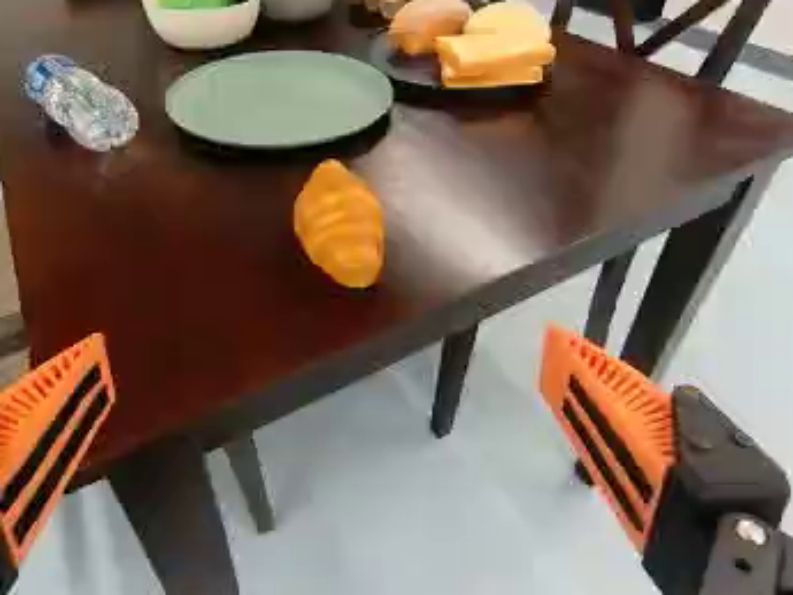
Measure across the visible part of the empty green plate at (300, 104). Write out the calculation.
Physical size: about 24.6 cm
Endpoints: (166, 104), (391, 104)
Size in pixels = 391 - 166 = 225 px
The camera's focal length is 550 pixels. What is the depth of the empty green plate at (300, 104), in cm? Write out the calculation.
Distance from the camera = focal length * physical size / size in pixels = 550 * 24.6 / 225 = 60.1 cm
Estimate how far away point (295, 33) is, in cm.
82.8
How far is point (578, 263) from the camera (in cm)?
45.5
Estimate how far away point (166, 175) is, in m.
0.513
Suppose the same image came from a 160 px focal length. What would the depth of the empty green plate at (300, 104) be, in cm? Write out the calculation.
Distance from the camera = focal length * physical size / size in pixels = 160 * 24.6 / 225 = 17.5 cm
